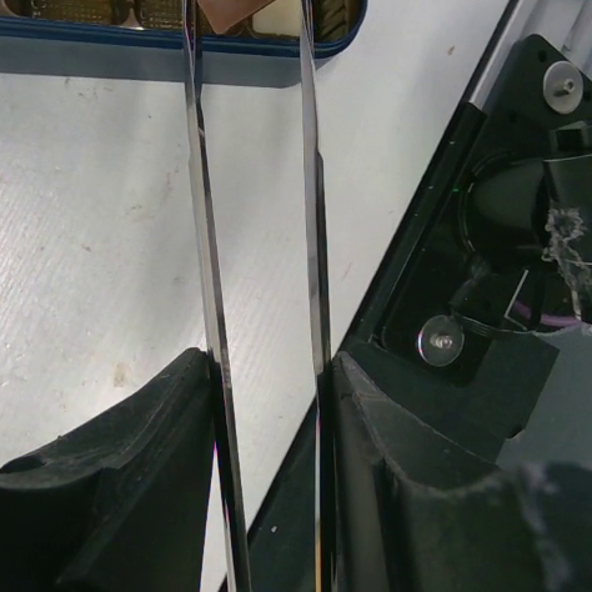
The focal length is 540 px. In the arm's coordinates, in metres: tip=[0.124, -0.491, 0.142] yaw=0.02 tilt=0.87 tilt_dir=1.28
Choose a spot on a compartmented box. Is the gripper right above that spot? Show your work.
Compartmented box: at (94, 35)
Spot straight below the gripper: (193, 314)
Error right in the picture ≈ -0.045 m
Error up in the picture ≈ 0.106 m
Picture right, in the arm's axes = (cos(yaw), sin(yaw)) = (cos(0.02), sin(0.02)) = (1.000, 0.020)
Picture up, in the arm's axes = (-sin(yaw), cos(yaw)) = (-0.020, 1.000)
Move = error right × picture right + error up × picture up = -0.045 × (1.000, 0.020) + 0.106 × (-0.020, 1.000) = (-0.047, 0.105) m
New position = tip + move = (0.124, -0.491) + (-0.047, 0.105) = (0.077, -0.386) m
Distance to move = √((-0.047)² + 0.105²) = 0.115 m
Lined up (within 0.02 m)? 0.115 ≥ 0.02, so no
